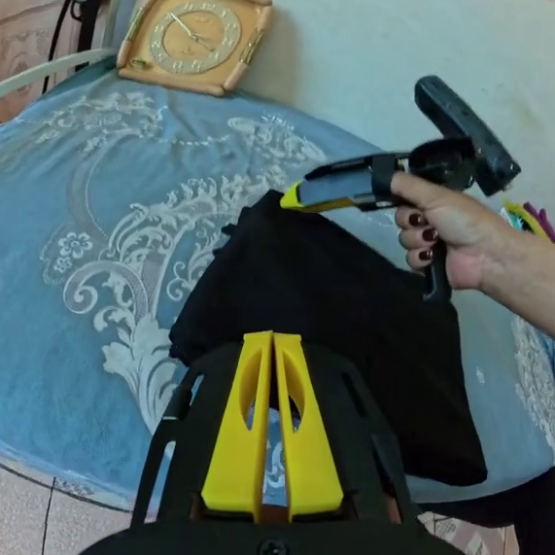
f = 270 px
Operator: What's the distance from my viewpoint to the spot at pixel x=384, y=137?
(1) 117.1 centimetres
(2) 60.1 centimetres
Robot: 1
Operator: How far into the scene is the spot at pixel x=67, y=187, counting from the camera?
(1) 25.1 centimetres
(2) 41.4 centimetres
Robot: 2
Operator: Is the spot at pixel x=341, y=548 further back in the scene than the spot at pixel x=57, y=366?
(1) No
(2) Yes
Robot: 1
